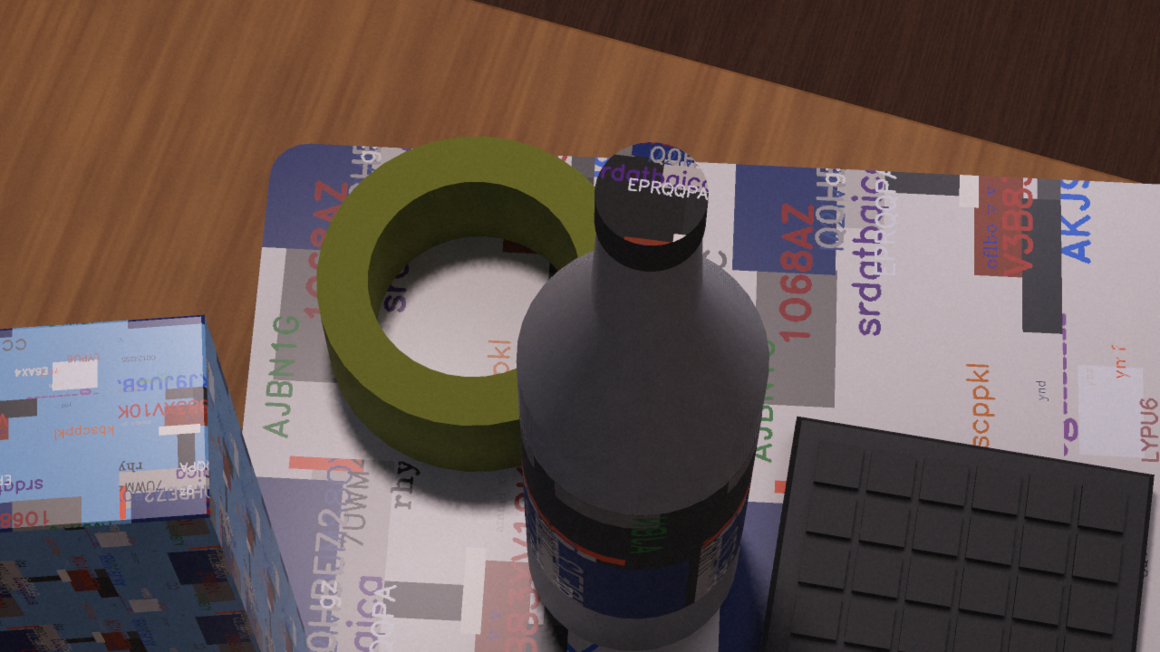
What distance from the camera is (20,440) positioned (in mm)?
723

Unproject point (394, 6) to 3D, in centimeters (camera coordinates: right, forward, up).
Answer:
(-7.2, 110.8, 12.5)

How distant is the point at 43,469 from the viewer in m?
0.720

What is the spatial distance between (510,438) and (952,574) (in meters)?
0.163

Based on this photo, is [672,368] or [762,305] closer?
[672,368]

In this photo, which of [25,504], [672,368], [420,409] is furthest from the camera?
[420,409]

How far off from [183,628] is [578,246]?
267mm

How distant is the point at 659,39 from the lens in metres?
2.166

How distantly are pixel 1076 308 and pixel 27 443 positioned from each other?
46.9cm

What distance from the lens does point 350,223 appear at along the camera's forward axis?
1019 millimetres

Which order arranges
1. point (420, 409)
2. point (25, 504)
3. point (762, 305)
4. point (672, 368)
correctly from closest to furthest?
point (25, 504) → point (672, 368) → point (420, 409) → point (762, 305)

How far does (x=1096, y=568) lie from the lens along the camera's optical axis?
3.285 feet

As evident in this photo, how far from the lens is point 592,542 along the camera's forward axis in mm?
903

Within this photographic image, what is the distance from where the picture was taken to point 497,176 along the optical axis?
1026 millimetres

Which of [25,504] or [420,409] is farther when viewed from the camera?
[420,409]

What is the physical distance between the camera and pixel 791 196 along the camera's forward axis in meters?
1.076

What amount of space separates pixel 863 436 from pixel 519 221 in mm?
150

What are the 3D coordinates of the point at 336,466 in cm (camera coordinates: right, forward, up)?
(-8.9, 103.4, -5.1)

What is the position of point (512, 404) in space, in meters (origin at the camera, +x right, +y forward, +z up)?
(-0.024, 0.992, -0.027)

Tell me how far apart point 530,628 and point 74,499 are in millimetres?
321

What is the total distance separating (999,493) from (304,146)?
11.59 inches

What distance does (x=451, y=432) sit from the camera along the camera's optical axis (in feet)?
3.271
